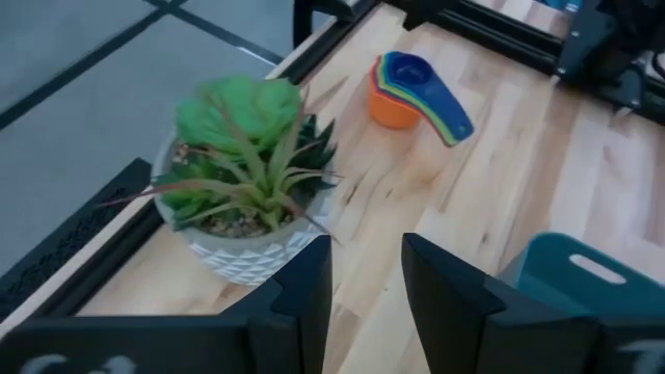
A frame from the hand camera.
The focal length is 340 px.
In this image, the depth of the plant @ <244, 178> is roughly 20.2 cm.
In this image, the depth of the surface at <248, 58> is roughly 163.2 cm.
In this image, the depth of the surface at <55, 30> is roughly 160.6 cm.
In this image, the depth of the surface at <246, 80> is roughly 25.6 cm.
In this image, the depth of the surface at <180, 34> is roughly 167.6 cm.
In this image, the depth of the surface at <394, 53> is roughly 41.1 cm.
